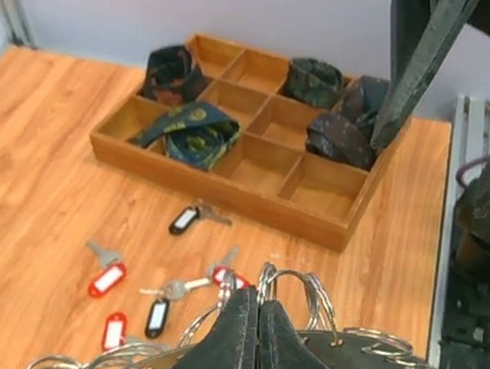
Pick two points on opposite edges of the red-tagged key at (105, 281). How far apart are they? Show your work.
Actual span ≈ 4.9 cm
Endpoints: (90, 295), (124, 265)
Apparent span = √((124 − 90)² + (295 − 265)²) = 45 px
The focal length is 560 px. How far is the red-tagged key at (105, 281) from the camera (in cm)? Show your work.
Depth = focal length × actual span / apparent span = 560 × 4.9 / 45 = 61.0 cm
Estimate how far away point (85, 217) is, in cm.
67.5
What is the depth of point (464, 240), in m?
0.594
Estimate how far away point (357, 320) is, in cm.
58.7
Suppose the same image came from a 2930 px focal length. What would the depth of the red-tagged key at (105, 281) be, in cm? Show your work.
Depth = focal length × actual span / apparent span = 2930 × 4.9 / 45 = 319.0 cm
